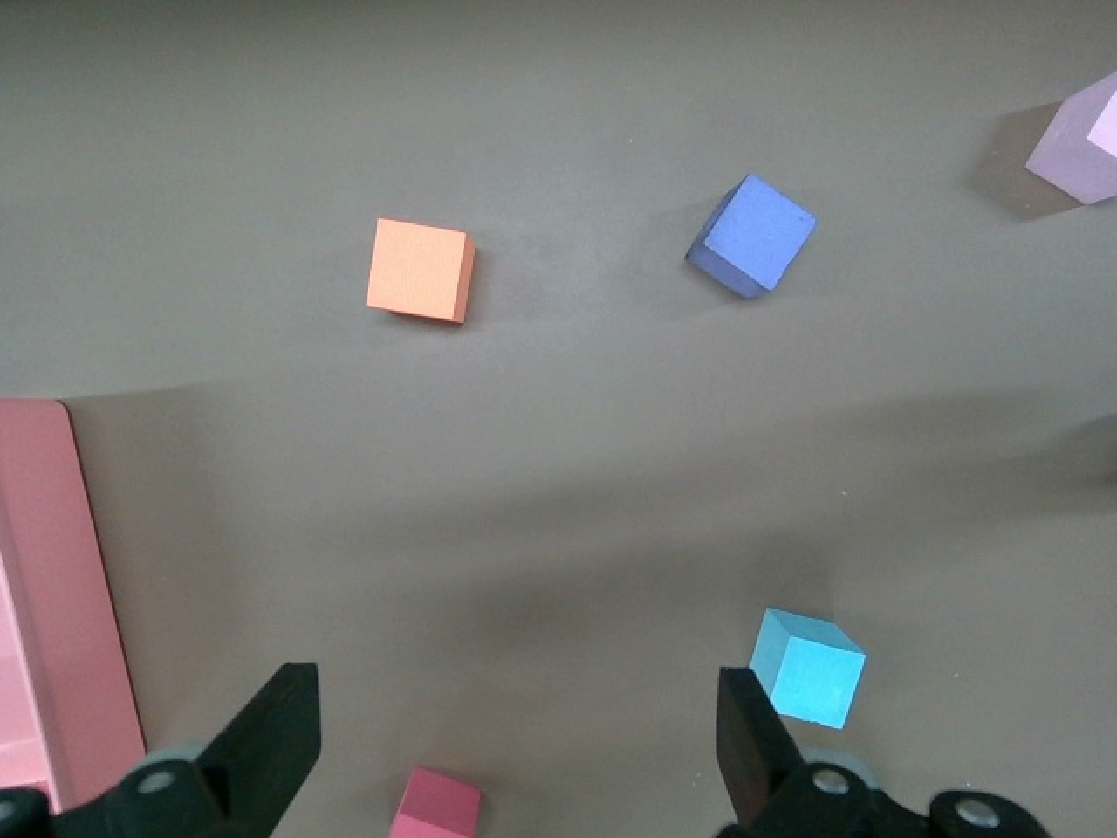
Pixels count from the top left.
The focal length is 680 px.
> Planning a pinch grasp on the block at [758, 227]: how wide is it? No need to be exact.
Approx. 6cm.
